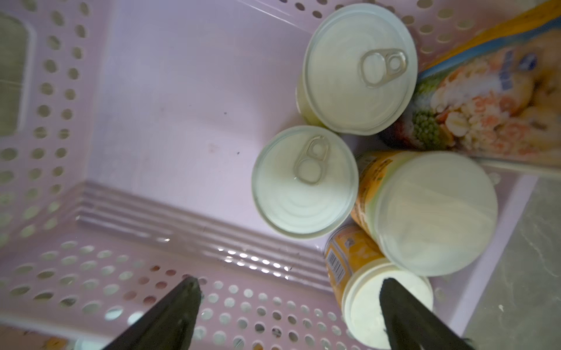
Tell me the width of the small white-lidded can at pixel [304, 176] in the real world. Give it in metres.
Around 0.074 metres
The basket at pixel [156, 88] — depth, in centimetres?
Around 17.8 centimetres
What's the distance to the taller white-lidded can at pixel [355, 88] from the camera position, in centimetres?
Around 13.1 centimetres
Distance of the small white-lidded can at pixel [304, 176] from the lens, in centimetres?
Around 13.8 centimetres
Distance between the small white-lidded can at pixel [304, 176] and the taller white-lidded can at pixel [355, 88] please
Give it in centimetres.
Around 6.4 centimetres
